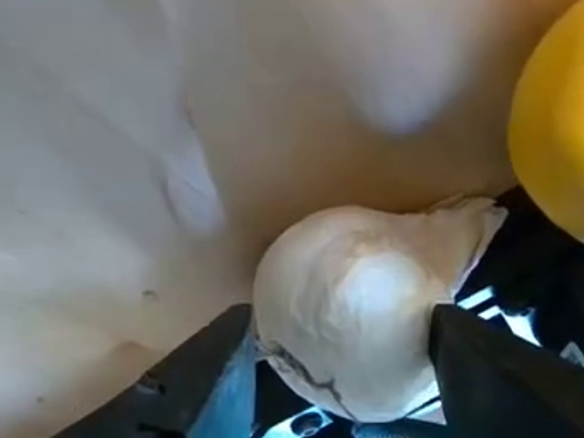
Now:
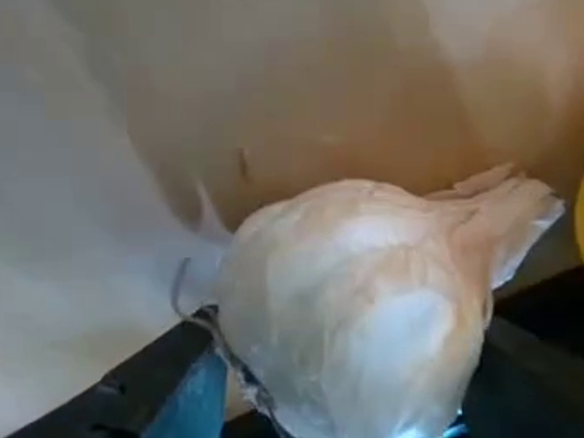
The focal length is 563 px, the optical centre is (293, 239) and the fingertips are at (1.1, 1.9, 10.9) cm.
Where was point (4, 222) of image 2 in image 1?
out of view
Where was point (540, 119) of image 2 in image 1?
[468, 47]
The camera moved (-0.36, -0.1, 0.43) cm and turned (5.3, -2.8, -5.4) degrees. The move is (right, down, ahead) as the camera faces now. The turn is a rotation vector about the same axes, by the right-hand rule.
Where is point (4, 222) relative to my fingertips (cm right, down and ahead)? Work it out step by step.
Match in image 1: out of view, so can't triangulate
Estimated depth ≈ 9.3 cm
Right of the camera = (x - centre x) * depth / focal length = (4 - 293) * 9.3 / 563 = -4.8 cm
Down from the camera = (y - centre y) * depth / focal length = (222 - 239) * 9.3 / 563 = -0.3 cm
Offset = (right, down, depth) - fingertips = (-4.8, -0.3, 9.3) - (1.1, 1.9, 10.9) = (-5.9, -2.2, -1.6) cm
Is that point where the fingertips would close? no
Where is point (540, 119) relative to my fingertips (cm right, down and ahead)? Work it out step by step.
Match in image 1: (468, 47)
Lens distortion: small
Without the rotation = (468, 47) rotated by (-5.3, 2.8, 5.4) degrees = (509, 119)
Disparity in x = 509 - 540 = -31 px
Pixels from centre = 509 - 293 = 216 px
Depth = (focal length * move right - pixels from centre * move ahead) / disparity = (563 * (-0.36) - 216 * 0.43) / (-31) = (-202.68 - 92.88) / (-31) = -295.56 / (-31) = 9.5 cm
Right of the camera = (x - centre x) * depth / focal length = (540 - 293) * 9.5 / 563 = 4.2 cm
Down from the camera = (y - centre y) * depth / focal length = (119 - 239) * 9.5 / 563 = -2.0 cm
Offset = (right, down, depth) - fingertips = (4.2, -2.0, 9.5) - (1.1, 1.9, 10.9) = (3.1, -3.9, -1.4) cm
Is that point where the fingertips would close? no
